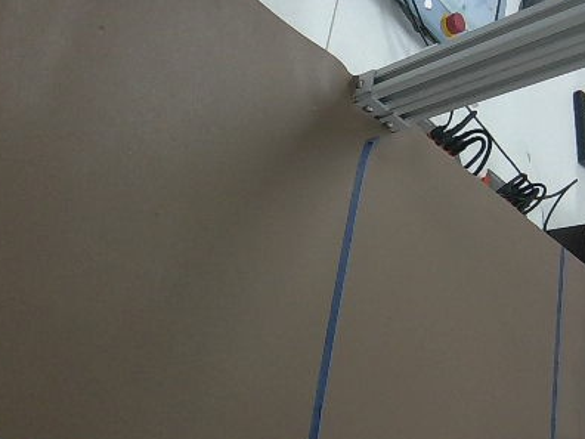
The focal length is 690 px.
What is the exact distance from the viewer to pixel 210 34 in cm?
55.8

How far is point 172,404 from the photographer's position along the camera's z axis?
18.89 inches

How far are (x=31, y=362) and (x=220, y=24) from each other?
0.30 meters

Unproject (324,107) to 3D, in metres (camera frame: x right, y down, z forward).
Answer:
(0.030, -0.105, 0.638)

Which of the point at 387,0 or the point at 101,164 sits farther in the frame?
the point at 387,0

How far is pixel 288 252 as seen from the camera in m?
0.58

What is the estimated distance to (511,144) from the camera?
1092 millimetres

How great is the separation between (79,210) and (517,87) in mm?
376

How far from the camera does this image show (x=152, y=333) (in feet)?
1.57

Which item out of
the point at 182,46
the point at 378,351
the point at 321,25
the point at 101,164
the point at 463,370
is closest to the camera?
the point at 101,164

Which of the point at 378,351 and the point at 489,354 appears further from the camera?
the point at 489,354

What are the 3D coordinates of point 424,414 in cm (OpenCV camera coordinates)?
(12.8, 18.8, 66.4)

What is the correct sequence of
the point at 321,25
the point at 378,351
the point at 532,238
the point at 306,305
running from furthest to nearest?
1. the point at 532,238
2. the point at 321,25
3. the point at 378,351
4. the point at 306,305

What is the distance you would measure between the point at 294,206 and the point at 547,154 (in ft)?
2.41

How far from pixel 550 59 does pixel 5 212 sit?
42.1 centimetres

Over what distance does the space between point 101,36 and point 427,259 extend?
393 mm

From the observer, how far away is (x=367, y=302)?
634 mm

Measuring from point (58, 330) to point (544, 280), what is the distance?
64.3 centimetres

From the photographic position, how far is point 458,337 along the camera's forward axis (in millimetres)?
724

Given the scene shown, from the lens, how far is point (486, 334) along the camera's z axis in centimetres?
76.2

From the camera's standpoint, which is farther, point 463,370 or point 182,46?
point 463,370

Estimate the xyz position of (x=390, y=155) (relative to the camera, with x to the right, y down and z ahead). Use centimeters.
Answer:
(10.0, -6.5, 69.5)

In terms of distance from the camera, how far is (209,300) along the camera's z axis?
1.689ft
